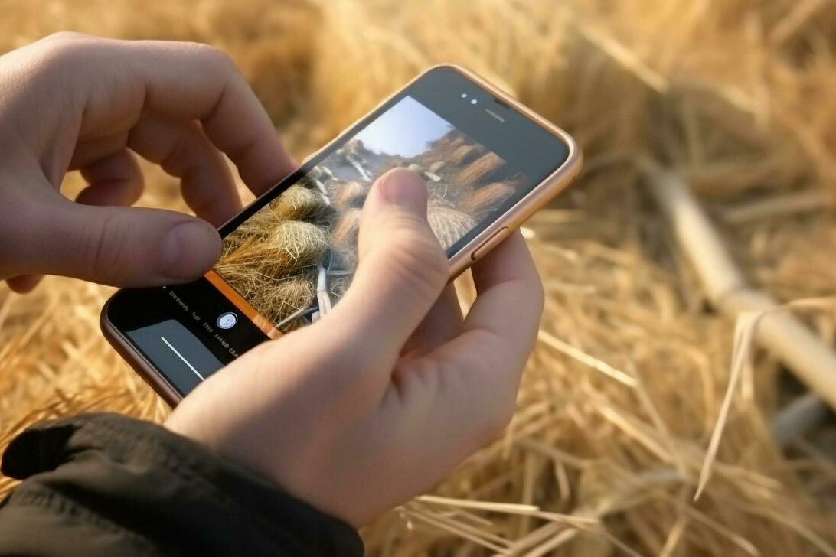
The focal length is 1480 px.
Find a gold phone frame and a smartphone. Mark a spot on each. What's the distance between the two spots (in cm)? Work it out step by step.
Gold phone frame: pixel (458, 256), depth ≈ 41.8 cm
Smartphone: pixel (321, 223), depth ≈ 44.4 cm
Gap in the image plane ≈ 3.9 cm
Depth gap = 44.4 − 41.8 = 2.6 cm
Total distance = √(gap in the image plane² + depth gap²) = √(3.9² + 2.6²) = 4.7 cm
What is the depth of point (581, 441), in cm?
50.2
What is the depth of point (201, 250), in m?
0.42
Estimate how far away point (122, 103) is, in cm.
44.1
